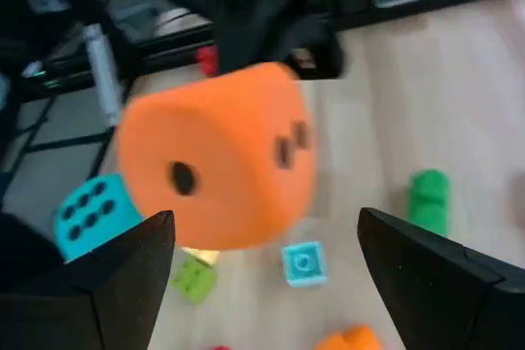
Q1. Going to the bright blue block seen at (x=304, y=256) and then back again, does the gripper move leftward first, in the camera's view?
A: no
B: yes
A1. A: no

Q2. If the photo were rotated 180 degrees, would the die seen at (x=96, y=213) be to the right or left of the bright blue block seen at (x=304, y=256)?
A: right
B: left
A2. A: right

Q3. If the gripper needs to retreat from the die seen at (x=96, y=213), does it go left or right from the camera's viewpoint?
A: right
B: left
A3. A: right

